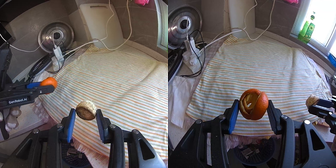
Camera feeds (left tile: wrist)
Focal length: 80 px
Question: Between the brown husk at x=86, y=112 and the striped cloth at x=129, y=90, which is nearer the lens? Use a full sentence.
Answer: Of the striped cloth at x=129, y=90 and the brown husk at x=86, y=112, the lower depth value goes to the brown husk.

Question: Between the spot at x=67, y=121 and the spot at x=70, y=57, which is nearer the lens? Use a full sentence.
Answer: Of the spot at x=70, y=57 and the spot at x=67, y=121, the lower depth value goes to the spot at x=67, y=121.

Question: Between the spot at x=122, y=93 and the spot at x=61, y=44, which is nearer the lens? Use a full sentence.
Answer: Of the spot at x=61, y=44 and the spot at x=122, y=93, the lower depth value goes to the spot at x=122, y=93.

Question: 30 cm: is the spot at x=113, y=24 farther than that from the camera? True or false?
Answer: true

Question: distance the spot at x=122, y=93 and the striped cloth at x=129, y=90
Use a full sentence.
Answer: The spot at x=122, y=93 and the striped cloth at x=129, y=90 are 2.7 cm apart.

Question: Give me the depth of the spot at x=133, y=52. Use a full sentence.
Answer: Looking through the camera, the spot at x=133, y=52 is about 43.1 cm away.

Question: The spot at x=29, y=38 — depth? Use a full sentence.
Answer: Relative to the camera, the spot at x=29, y=38 sits at a depth of 49.4 cm.

